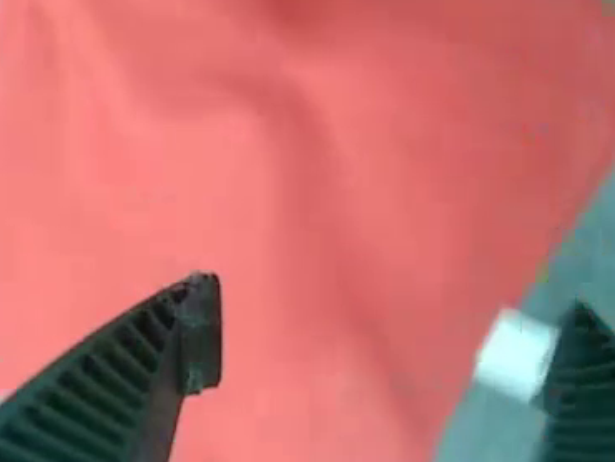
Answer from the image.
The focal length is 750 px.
Measure how far the plain red folded shirt at 275,158 and the spot at 148,85 are from each other.
A. 1.5 inches
B. 1.0 inches
A.
how far apart the spot at 293,97 and the spot at 70,406
A. 8.6 inches
B. 2.5 inches
C. 4.7 inches
C.
Where along the depth axis is the spot at 293,97, counting from the camera?
A. 17.0 inches
B. 3.5 inches
C. 7.7 inches
C.
Farther one, the spot at 248,406 or the plain red folded shirt at 275,158?
A. the spot at 248,406
B. the plain red folded shirt at 275,158
A.
